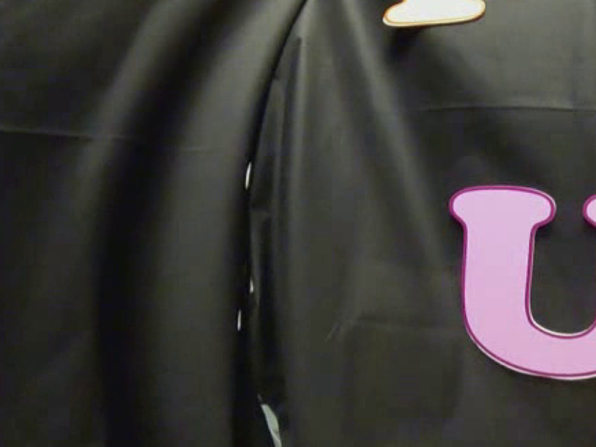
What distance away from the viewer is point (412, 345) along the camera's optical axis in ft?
1.905

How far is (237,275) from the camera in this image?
627 mm

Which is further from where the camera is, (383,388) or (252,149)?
(252,149)

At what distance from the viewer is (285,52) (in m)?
0.724

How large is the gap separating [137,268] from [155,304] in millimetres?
56

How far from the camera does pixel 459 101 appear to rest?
0.623 metres

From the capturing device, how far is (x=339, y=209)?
0.654 meters

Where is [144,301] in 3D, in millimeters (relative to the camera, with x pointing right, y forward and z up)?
(-208, 541, -97)

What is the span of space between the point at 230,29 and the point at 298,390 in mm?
639

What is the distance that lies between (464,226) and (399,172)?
137 millimetres

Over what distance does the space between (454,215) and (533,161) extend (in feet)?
0.472

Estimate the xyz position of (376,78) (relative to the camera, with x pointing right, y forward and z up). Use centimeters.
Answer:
(10.8, 70.3, 27.7)

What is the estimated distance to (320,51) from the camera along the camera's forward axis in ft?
2.392

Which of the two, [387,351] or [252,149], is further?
[252,149]

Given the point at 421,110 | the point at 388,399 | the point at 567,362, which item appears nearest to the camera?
the point at 567,362

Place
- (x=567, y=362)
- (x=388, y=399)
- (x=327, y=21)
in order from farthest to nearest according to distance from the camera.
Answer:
(x=327, y=21) > (x=388, y=399) > (x=567, y=362)

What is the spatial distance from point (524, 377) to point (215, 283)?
1.498 feet

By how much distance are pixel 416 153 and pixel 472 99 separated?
0.129 meters

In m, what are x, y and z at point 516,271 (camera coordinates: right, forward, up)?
(0.293, 0.533, -0.070)

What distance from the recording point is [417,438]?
561 mm

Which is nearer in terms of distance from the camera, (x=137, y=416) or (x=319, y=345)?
(x=137, y=416)

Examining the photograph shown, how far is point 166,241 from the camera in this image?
0.571m

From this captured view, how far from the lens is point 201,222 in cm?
60.4
